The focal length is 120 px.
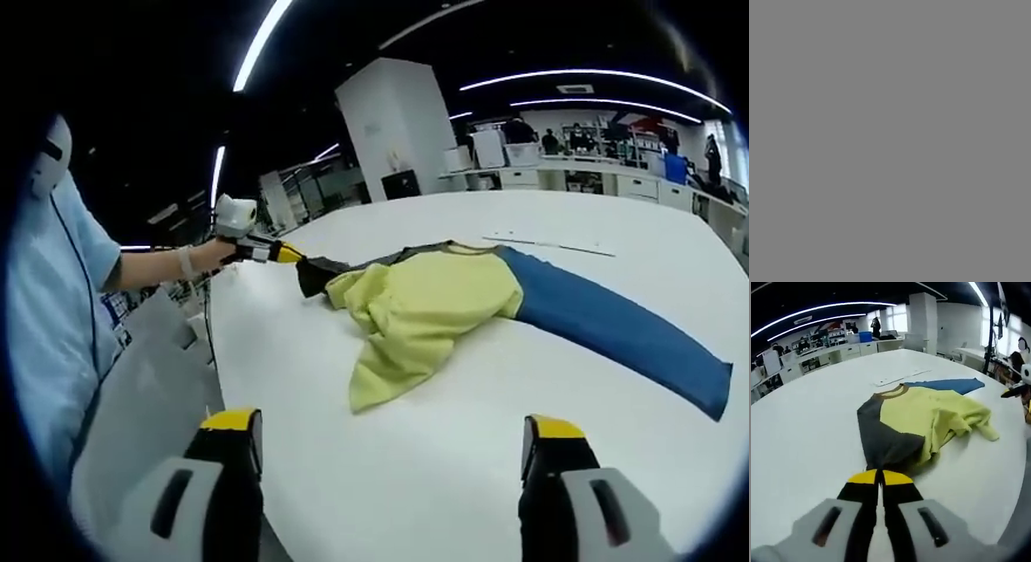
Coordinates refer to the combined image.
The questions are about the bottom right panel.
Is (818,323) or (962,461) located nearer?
(962,461)

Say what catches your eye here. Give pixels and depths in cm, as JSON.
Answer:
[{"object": "shirt", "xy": [920, 425], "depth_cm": 28.7}]

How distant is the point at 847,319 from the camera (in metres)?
4.492

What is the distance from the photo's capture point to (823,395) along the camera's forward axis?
0.430 metres

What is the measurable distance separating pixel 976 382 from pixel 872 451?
0.615 metres

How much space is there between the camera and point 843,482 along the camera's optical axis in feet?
0.624

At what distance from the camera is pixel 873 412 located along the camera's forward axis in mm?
329

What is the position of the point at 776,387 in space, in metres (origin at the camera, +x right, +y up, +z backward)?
(-2.316, 0.708, -1.605)

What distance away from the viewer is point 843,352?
187.9cm

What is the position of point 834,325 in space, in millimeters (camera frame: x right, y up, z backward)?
(-2703, 4886, -4311)

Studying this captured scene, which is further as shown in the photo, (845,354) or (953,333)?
(953,333)

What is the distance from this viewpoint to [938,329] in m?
3.777

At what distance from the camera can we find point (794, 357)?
1341 millimetres

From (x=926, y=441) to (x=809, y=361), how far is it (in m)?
4.928

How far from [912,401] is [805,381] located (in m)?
0.658

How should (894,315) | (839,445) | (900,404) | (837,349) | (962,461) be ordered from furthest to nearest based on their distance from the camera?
1. (894,315)
2. (837,349)
3. (900,404)
4. (839,445)
5. (962,461)

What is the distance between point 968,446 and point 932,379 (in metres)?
0.359

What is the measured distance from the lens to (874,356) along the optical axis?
883 mm
